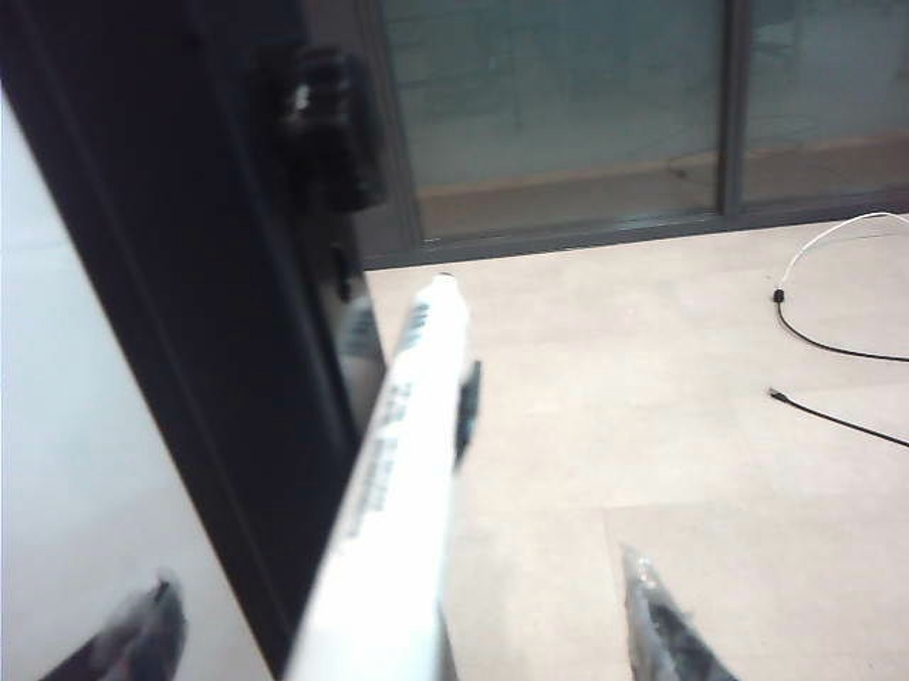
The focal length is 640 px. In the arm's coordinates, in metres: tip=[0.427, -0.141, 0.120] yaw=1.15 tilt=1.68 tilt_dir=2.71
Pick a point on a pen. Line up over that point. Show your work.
Pen: at (405, 441)
Going straight down, the gripper lands at: (402, 589)
Error right in the picture ≈ 0.004 m
Error up in the picture ≈ 0.006 m
Picture right, in the arm's axes = (cos(yaw), sin(yaw)) = (cos(1.15), sin(1.15)) = (0.408, 0.913)
Picture up, in the arm's axes = (-sin(yaw), cos(yaw)) = (-0.913, 0.408)
Move = error right · picture right + error up · picture up = 0.004 · (0.408, 0.913) + 0.006 · (-0.913, 0.408) = (-0.004, 0.006) m
Target = tip + move = (0.427, -0.141) + (-0.004, 0.006) = (0.423, -0.135) m
Length of the move = √((-0.004)² + 0.006²) = 0.007 m
Lined up before the move (within 0.02 m)? 0.007 < 0.02, so yes
